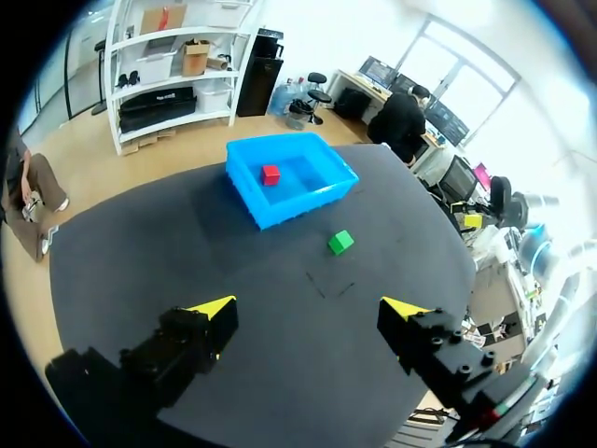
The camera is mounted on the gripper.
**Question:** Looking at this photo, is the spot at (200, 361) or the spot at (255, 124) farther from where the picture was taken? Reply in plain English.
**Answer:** The spot at (255, 124) is the more distant one.

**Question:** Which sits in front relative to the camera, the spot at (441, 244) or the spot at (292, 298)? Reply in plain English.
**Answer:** That's the spot at (292, 298).

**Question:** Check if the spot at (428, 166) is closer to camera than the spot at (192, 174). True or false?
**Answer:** False

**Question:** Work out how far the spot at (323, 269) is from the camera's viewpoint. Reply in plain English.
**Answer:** Approximately 336 millimetres.

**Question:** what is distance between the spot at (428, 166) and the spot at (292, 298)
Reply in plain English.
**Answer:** Estimated: 2927 millimetres.

